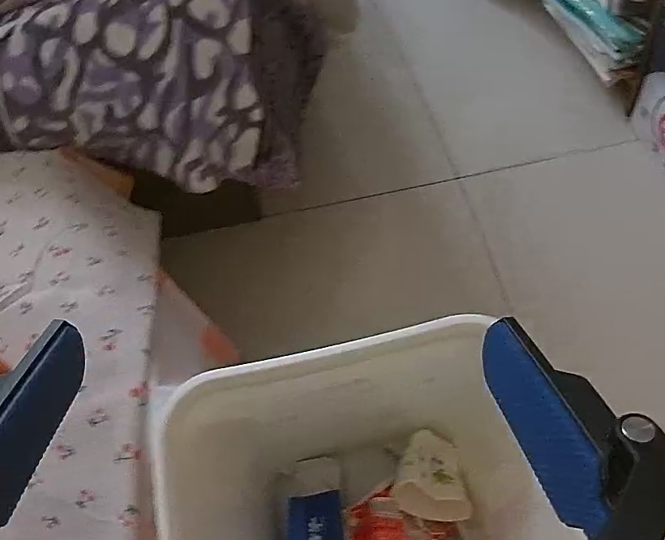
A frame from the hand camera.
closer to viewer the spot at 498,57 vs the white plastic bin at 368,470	The white plastic bin at 368,470.
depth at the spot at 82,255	34.9 centimeters.
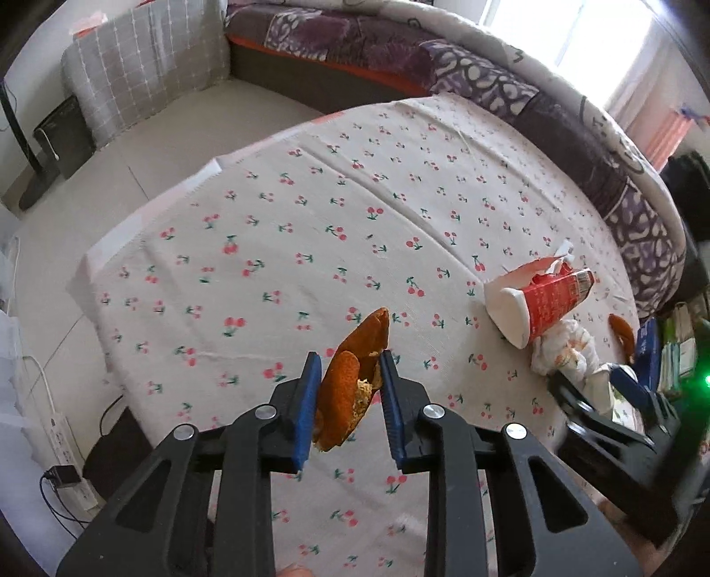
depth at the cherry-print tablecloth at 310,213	22.6 centimeters.
